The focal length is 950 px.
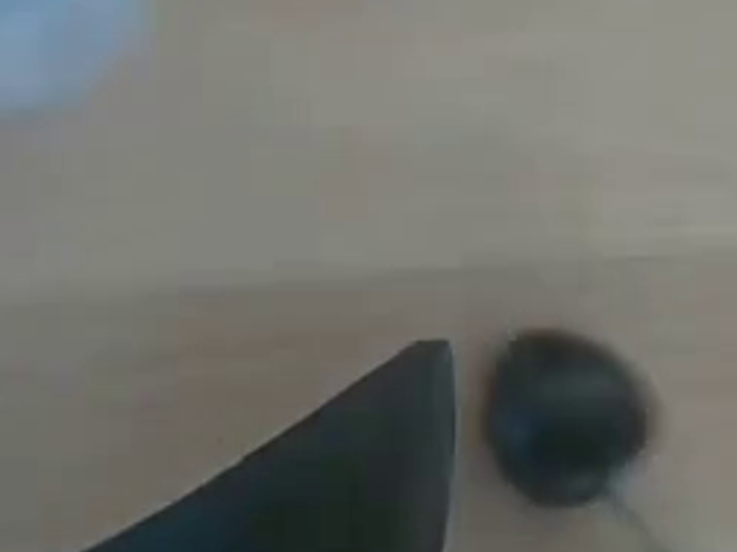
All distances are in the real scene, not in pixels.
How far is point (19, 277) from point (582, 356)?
0.255ft

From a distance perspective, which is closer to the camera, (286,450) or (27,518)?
(286,450)

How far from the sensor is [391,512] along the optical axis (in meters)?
0.090

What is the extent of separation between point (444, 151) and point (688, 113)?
0.043m

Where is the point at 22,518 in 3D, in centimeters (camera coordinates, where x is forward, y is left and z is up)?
(13.4, 4.3, -3.1)

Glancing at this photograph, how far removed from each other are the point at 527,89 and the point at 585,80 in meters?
0.010

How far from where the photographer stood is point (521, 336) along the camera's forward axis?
0.470 feet

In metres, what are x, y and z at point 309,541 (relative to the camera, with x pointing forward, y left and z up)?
(0.078, 0.004, -0.021)

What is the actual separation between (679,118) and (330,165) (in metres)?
0.058

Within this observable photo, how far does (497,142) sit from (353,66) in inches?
0.98

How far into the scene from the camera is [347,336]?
14.3 cm

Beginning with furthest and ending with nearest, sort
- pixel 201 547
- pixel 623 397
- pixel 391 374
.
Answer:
pixel 623 397, pixel 391 374, pixel 201 547

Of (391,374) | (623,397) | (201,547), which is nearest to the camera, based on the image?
(201,547)

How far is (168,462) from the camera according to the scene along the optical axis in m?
0.138

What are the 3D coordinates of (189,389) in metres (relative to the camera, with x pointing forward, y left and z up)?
(0.139, 0.024, -0.015)

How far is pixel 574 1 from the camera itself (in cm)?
15.3

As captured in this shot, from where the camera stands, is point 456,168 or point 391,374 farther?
point 456,168

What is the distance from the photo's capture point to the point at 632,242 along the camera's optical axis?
5.88 inches

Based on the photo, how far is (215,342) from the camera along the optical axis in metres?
0.140

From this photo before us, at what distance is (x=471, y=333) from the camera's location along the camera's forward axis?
145 millimetres

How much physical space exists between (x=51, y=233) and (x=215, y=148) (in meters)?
0.025

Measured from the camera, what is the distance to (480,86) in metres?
0.149
